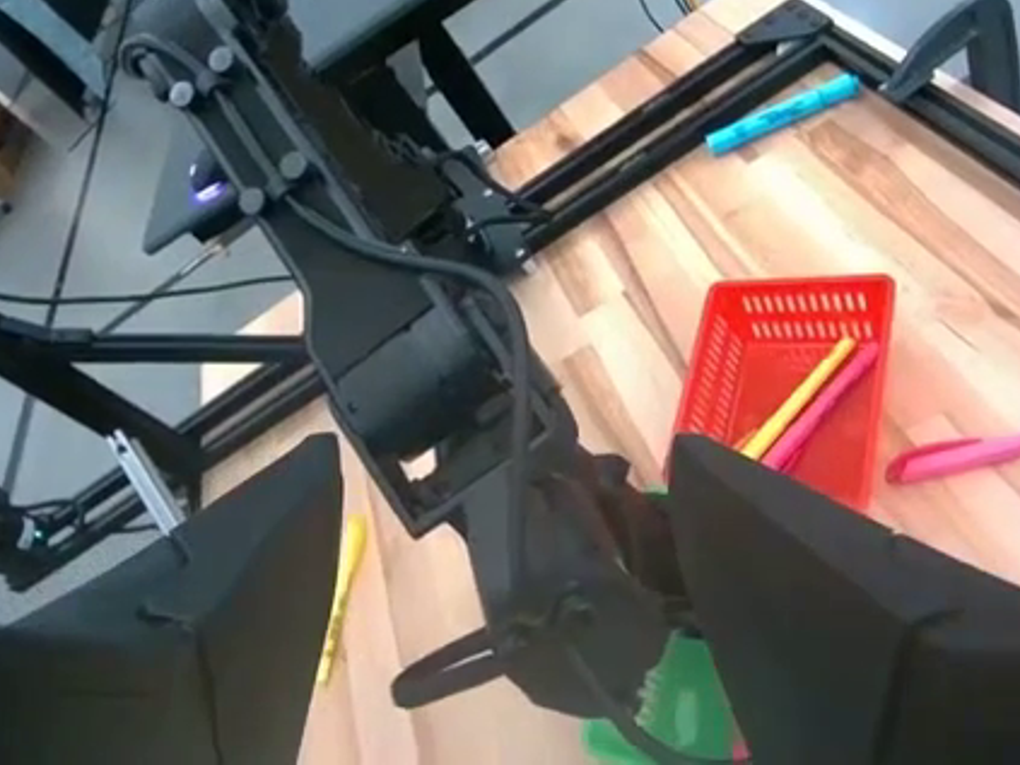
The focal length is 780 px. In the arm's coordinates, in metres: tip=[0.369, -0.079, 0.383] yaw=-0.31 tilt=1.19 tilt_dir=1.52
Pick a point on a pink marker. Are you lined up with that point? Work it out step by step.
Pink marker: pixel (956, 454)
Where the gripper would land if lowered vertically: below the picture
Gap right in the picture ≈ 0.092 m
Gap up in the picture ≈ 0.189 m
Picture right, in the arm's axes = (cos(yaw), sin(yaw)) = (cos(-0.31), sin(-0.31)) = (0.952, -0.305)
Picture up, in the arm's axes = (-sin(yaw), cos(yaw)) = (0.305, 0.952)
Move = gap right * picture right + gap up * picture up = 0.092 * (0.952, -0.305) + 0.189 * (0.305, 0.952) = (0.145, 0.152) m
Goal = tip + move = (0.369, -0.079) + (0.145, 0.152) = (0.514, 0.073) m
Length of the move = sqrt(0.145^2 + 0.152^2) = 0.210 m
Lined up (within 0.02 m)? 0.210 >= 0.02, so no
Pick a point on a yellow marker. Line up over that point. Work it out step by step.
Yellow marker: pixel (789, 411)
Where the gripper would land if lowered vertically: below the picture
Gap right in the picture ≈ 0.017 m
Gap up in the picture ≈ 0.244 m
Picture right, in the arm's axes = (cos(yaw), sin(yaw)) = (cos(-0.31), sin(-0.31)) = (0.952, -0.305)
Picture up, in the arm's axes = (-sin(yaw), cos(yaw)) = (0.305, 0.952)
Move = gap right * picture right + gap up * picture up = 0.017 * (0.952, -0.305) + 0.244 * (0.305, 0.952) = (0.091, 0.227) m
Goal = tip + move = (0.369, -0.079) + (0.091, 0.227) = (0.460, 0.148) m
Length of the move = sqrt(0.091^2 + 0.227^2) = 0.245 m
Lined up to begin with (within 0.02 m)? 0.245 >= 0.02, so no
